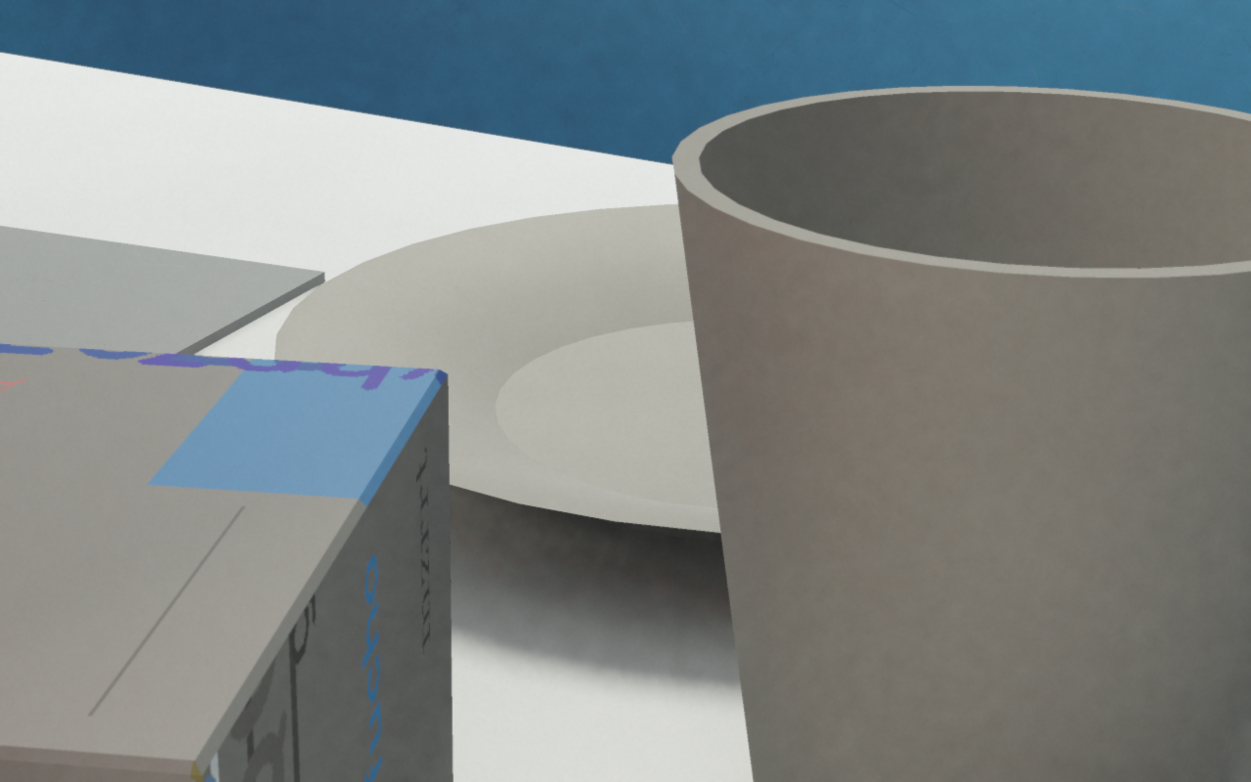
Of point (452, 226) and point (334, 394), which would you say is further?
point (452, 226)

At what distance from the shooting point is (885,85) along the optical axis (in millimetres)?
794

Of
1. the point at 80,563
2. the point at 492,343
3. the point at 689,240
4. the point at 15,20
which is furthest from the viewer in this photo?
the point at 15,20

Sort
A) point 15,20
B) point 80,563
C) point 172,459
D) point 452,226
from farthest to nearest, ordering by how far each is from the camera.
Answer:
point 15,20
point 452,226
point 172,459
point 80,563

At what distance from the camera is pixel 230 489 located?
237 millimetres

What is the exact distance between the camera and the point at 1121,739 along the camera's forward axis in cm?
26.0

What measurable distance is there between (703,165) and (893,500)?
0.05m

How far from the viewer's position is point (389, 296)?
0.45m

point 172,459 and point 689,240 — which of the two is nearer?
point 172,459

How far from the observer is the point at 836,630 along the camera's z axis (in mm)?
262

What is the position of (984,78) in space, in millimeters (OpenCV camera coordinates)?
(114, -99, 775)

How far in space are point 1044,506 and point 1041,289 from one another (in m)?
0.02

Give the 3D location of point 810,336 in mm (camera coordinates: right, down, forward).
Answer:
(19, -6, 248)

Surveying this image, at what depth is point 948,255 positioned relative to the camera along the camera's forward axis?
1.018ft

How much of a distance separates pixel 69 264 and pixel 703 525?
211mm

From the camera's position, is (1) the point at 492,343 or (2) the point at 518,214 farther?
(2) the point at 518,214

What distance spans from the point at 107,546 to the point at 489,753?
0.10 m

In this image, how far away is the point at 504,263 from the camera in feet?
1.55

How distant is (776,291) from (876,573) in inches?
1.25

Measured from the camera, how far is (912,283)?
0.24m

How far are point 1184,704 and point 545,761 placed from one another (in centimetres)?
8.9

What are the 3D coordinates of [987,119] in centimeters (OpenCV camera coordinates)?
(4.6, -3.4, 30.7)

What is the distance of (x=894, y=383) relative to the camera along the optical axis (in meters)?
0.24
